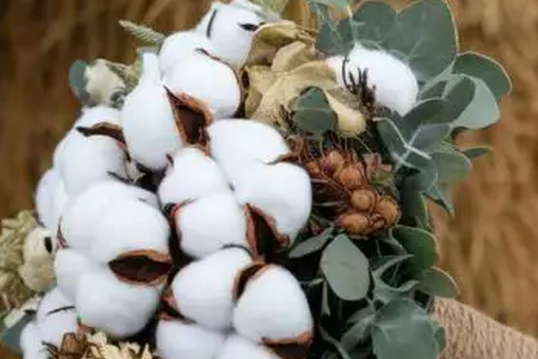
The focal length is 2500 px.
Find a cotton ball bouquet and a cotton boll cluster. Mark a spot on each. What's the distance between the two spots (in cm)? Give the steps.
Cotton ball bouquet: at (236, 265), depth ≈ 120.0 cm
Cotton boll cluster: at (236, 191), depth ≈ 121.4 cm
Gap across the image ≈ 3.6 cm
Depth gap = 121.4 - 120.0 = 1.4 cm
Distance = sqrt(gap across the image^2 + depth gap^2) = sqrt(3.6^2 + 1.4^2) = 3.9 cm
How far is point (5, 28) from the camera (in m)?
2.035
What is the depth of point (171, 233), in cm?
122.7
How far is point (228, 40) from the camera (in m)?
1.279
